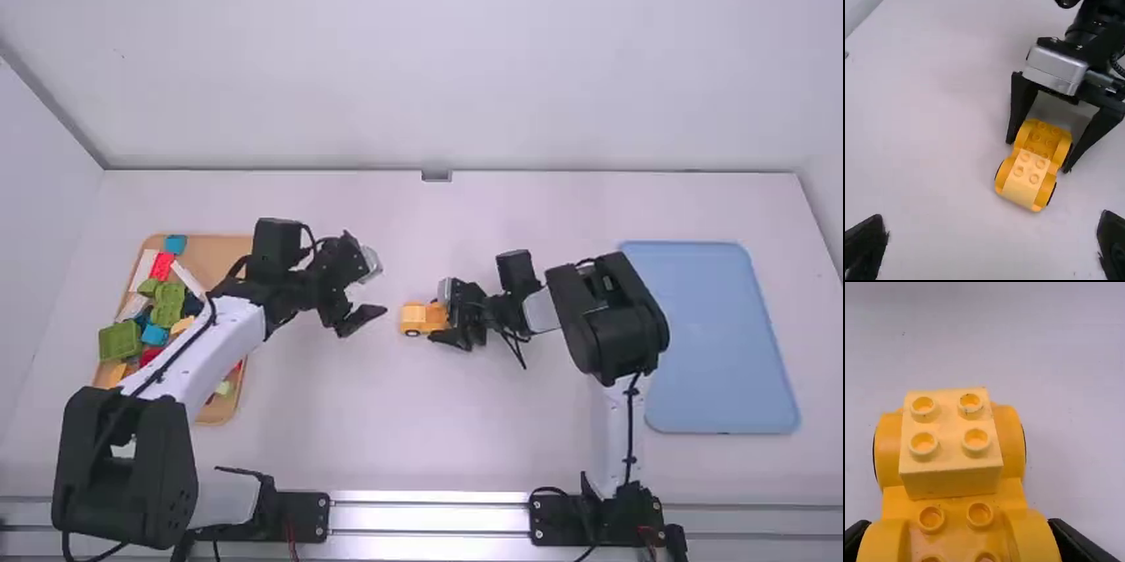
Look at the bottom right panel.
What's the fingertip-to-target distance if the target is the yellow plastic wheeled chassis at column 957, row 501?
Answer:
around 1.8 centimeters
